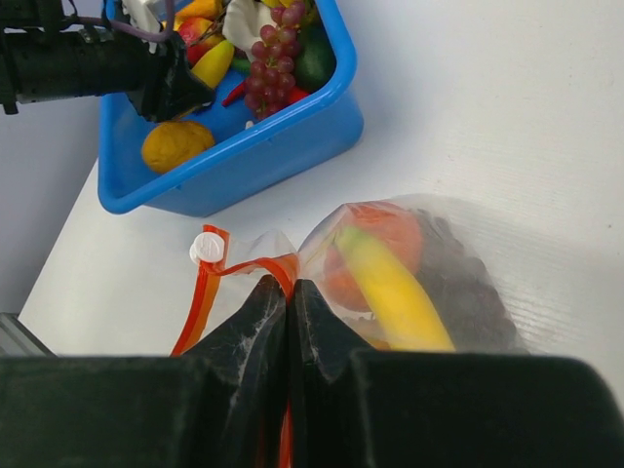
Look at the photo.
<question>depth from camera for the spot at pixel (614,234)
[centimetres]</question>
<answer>roughly 34.0 centimetres</answer>
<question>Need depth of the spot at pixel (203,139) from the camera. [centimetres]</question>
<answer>roughly 51.5 centimetres</answer>
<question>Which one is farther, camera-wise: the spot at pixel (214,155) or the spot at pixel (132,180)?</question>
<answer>the spot at pixel (132,180)</answer>
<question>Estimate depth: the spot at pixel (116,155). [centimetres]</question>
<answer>roughly 47.9 centimetres</answer>
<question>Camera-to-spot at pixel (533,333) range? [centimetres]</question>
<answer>roughly 34.3 centimetres</answer>
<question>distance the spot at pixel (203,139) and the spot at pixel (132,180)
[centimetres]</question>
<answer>roughly 9.9 centimetres</answer>
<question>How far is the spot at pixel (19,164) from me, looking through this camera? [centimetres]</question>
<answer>roughly 63.8 centimetres</answer>
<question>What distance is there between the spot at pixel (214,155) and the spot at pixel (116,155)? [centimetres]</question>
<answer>roughly 16.5 centimetres</answer>
